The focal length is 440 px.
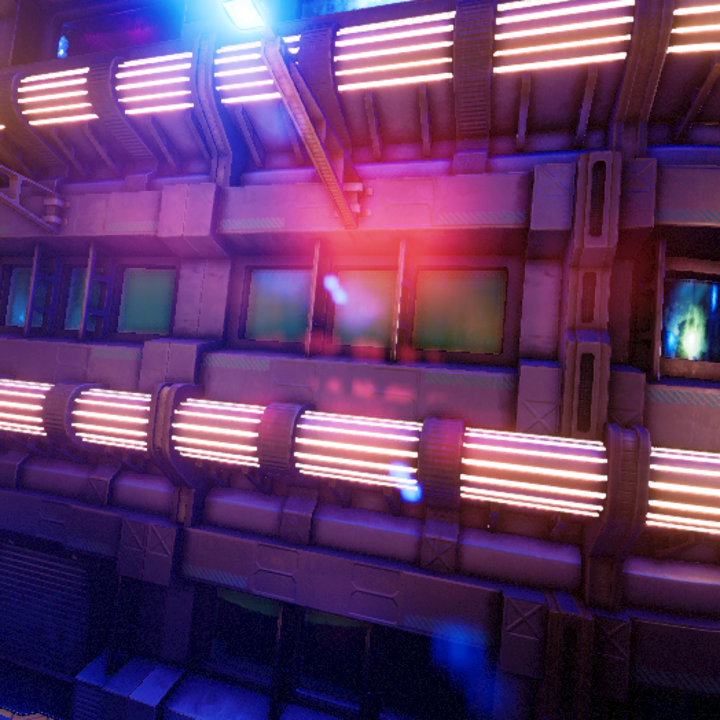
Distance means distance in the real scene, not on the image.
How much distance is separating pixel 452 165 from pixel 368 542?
4836mm

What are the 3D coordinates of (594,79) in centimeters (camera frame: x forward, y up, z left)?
(477, 300, -251)

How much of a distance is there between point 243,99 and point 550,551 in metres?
6.79

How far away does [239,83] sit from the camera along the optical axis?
229 inches

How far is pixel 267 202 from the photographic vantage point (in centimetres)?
605

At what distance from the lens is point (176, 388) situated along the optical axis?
5491 mm

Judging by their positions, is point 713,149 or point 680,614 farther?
point 713,149

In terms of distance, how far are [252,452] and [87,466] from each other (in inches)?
142

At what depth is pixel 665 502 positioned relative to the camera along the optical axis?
153 inches

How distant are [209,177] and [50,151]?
2995 millimetres

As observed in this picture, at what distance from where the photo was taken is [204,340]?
21.1 ft

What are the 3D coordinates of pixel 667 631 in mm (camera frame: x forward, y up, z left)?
(4259, -2703, -3057)

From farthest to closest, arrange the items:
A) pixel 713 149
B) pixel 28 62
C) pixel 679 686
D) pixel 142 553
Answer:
pixel 28 62 → pixel 142 553 → pixel 713 149 → pixel 679 686

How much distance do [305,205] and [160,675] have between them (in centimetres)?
675

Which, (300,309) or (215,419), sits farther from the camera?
(300,309)

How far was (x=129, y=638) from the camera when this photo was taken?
647cm

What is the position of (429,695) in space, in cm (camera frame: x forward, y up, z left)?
(543, -426, -88)

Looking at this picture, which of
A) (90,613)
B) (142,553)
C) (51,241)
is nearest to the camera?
(142,553)

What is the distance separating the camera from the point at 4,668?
23.3 ft

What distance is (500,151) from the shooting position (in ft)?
18.6

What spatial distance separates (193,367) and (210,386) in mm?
346

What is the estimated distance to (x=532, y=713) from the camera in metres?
4.82

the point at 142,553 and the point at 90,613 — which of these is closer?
the point at 142,553
